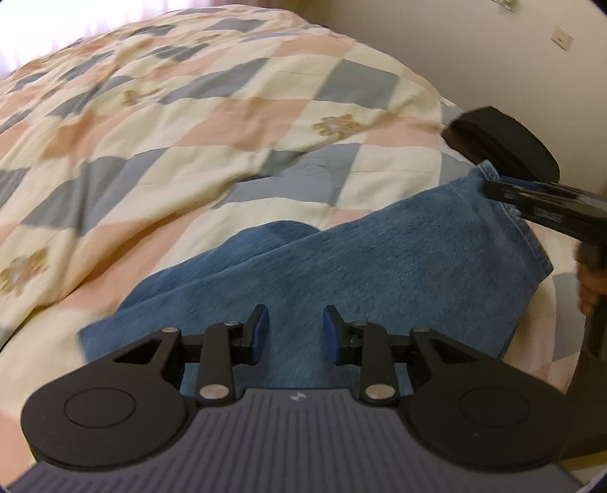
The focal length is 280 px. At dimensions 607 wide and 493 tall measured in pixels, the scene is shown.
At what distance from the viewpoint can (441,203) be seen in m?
0.255

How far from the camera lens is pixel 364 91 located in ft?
1.485

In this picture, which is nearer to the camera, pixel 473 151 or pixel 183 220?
pixel 183 220

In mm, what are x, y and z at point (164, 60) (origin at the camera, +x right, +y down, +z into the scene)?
(-298, -399, 478)

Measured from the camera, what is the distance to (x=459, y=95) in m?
1.177

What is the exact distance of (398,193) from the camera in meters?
0.334

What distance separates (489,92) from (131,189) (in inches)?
60.98

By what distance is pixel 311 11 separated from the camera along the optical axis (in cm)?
152.5

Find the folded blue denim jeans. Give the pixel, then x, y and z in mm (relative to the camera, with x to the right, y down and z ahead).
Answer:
(341, 258), at (32, 14, 207)

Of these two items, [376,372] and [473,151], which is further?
[473,151]

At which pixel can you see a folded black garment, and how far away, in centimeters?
(500, 140), 37.7 centimeters

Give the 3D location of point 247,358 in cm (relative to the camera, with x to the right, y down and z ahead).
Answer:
(-1.8, 4.3, 9.4)

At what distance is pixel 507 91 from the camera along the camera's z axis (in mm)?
948

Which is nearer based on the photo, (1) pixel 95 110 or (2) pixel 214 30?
(1) pixel 95 110

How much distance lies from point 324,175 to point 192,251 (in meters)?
0.184

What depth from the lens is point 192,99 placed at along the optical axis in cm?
38.1

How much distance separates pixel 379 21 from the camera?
1.246 meters

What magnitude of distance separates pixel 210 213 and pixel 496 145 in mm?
463

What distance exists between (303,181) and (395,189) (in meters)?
0.117
